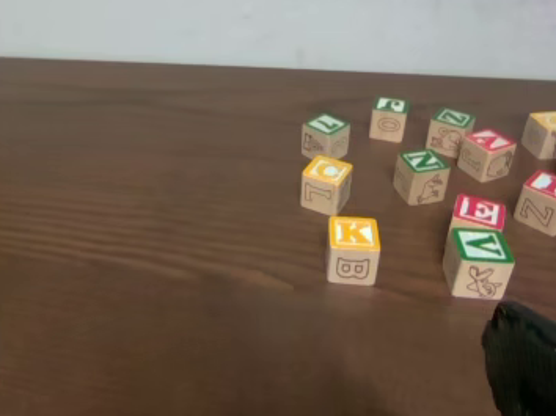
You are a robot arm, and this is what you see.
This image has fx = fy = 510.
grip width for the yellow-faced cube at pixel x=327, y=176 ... 4 cm
